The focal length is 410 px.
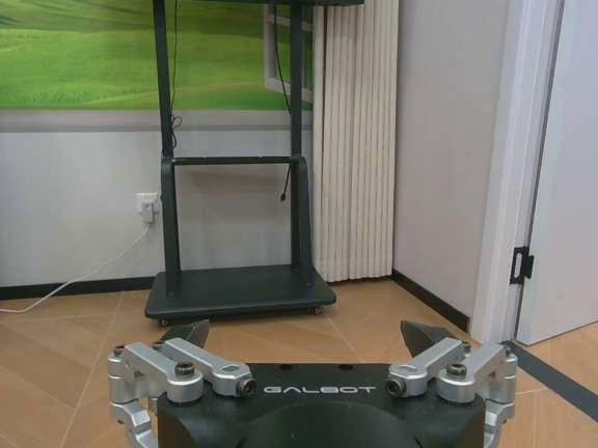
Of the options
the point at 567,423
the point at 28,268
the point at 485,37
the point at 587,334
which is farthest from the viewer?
the point at 28,268

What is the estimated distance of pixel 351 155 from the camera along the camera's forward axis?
1.742 metres

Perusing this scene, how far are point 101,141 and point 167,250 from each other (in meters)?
0.549

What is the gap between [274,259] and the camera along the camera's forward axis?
1.910 m

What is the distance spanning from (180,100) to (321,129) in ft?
1.945

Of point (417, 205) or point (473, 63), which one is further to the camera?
point (417, 205)

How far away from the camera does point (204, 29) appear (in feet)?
5.275

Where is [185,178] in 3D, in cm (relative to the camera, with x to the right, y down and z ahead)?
(-49.0, -19.4, 172.5)

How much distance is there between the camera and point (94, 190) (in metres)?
1.640

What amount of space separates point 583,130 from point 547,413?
0.836 metres

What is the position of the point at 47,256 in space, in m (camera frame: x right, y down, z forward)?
(-1.061, 0.138, 1.649)

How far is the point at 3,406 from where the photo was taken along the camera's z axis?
991 mm

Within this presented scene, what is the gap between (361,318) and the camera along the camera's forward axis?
153.2 cm

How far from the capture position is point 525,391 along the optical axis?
3.526 ft

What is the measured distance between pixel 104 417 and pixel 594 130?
160.5 centimetres

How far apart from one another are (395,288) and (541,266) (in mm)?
655

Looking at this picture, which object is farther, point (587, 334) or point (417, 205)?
point (417, 205)

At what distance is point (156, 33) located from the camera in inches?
57.82

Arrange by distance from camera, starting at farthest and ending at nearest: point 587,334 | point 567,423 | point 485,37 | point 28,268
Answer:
point 28,268 → point 587,334 → point 485,37 → point 567,423

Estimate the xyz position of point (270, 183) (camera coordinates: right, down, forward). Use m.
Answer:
(-0.131, -0.184, 1.826)

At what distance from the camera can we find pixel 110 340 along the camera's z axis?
4.319 ft

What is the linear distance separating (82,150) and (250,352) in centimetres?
105.2

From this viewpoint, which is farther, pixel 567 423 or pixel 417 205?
pixel 417 205
